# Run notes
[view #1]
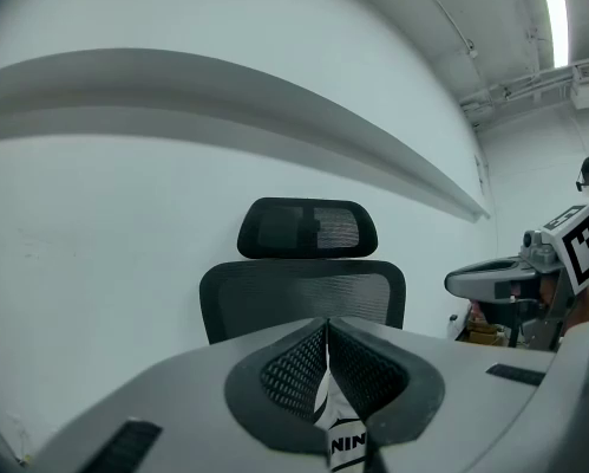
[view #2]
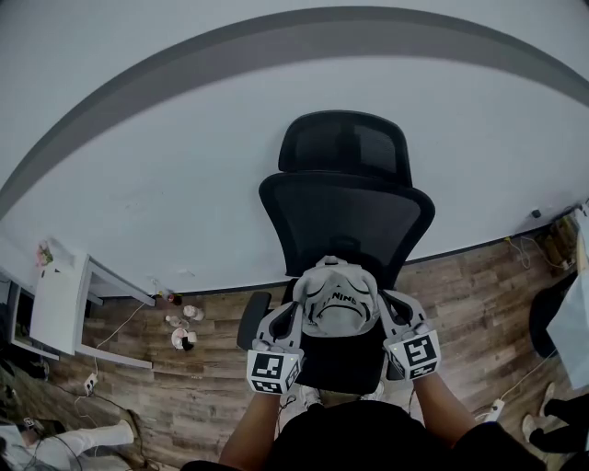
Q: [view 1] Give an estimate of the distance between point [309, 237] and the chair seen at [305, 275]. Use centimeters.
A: 10.1 cm
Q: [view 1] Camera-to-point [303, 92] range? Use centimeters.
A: 40.3 cm
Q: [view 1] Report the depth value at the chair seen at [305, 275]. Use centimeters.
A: 45.5 cm
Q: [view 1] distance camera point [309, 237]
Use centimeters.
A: 47.8 cm
